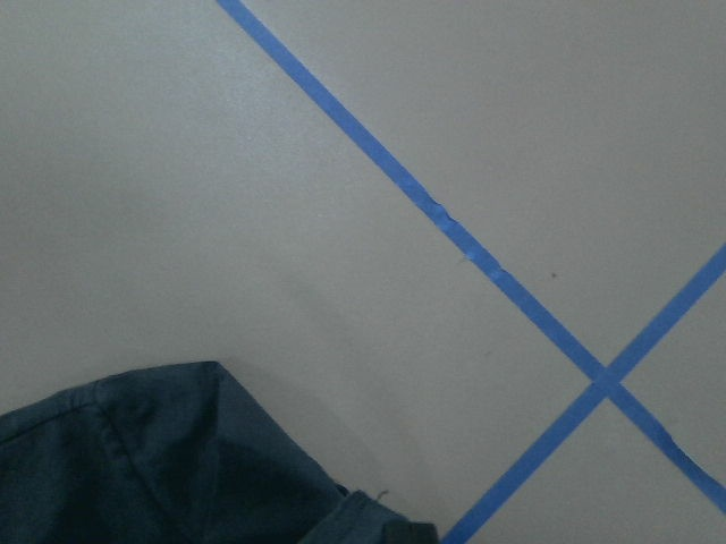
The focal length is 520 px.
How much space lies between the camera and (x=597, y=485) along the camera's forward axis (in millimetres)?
265

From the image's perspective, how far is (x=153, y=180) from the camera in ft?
0.95

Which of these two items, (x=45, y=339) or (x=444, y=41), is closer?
(x=45, y=339)

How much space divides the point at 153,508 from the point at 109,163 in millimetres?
185

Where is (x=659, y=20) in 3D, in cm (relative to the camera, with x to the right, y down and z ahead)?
(16.9, -14.3, 30.0)

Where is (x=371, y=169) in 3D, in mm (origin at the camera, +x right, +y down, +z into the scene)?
(4, -56, 289)

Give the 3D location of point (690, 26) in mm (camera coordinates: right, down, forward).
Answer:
(187, -140, 299)

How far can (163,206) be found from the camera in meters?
0.29

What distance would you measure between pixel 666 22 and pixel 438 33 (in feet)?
0.43

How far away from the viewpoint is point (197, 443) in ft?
0.86

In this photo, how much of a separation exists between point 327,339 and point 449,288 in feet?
0.23

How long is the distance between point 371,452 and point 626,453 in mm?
130

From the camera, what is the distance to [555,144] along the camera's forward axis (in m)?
0.29

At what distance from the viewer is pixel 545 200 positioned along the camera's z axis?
0.938ft

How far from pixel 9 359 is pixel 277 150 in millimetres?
181

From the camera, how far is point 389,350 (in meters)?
0.28

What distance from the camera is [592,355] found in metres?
0.27

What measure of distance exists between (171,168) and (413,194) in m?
0.13

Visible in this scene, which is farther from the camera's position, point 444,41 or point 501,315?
point 444,41

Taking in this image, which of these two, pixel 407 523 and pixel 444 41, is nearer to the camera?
pixel 407 523

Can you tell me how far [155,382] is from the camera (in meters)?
0.27
